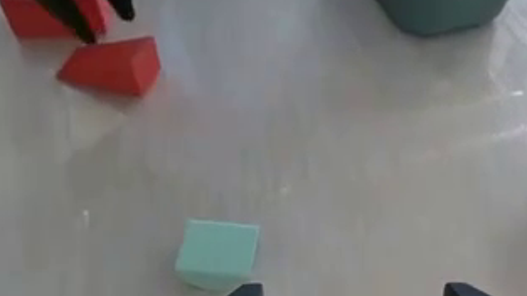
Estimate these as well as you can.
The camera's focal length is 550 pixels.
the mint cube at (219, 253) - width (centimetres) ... 3.6
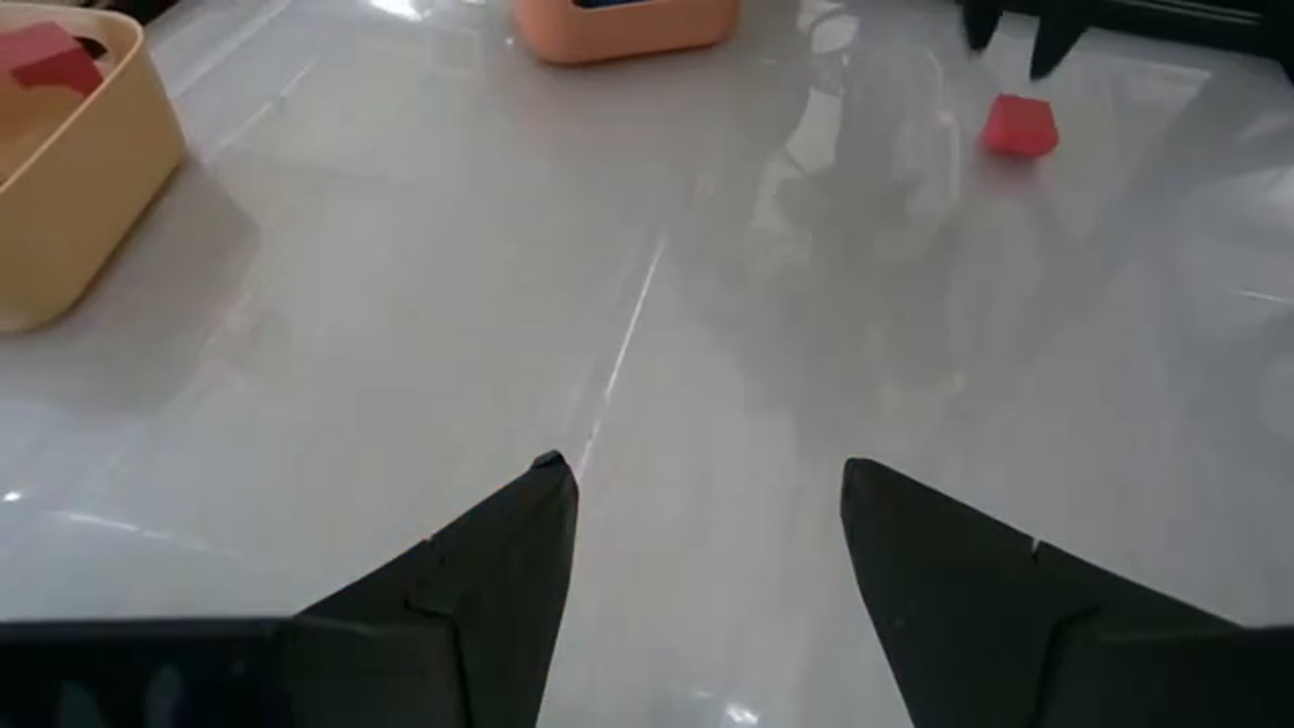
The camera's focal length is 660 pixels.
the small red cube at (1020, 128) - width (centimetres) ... 3.9
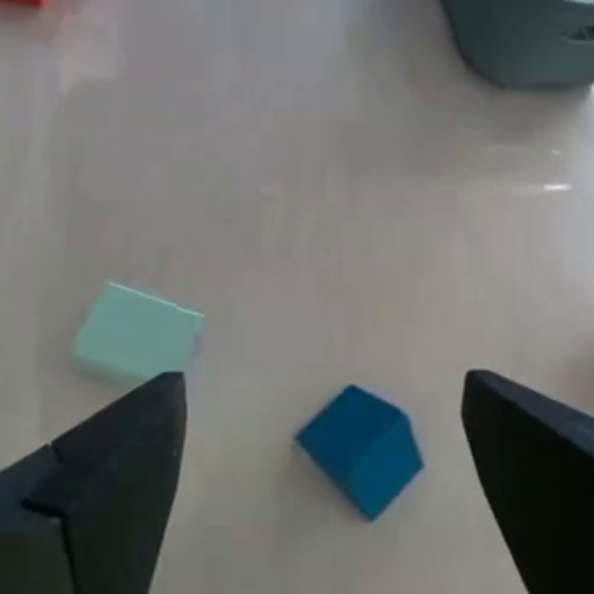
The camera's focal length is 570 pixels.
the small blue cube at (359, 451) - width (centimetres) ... 4.0
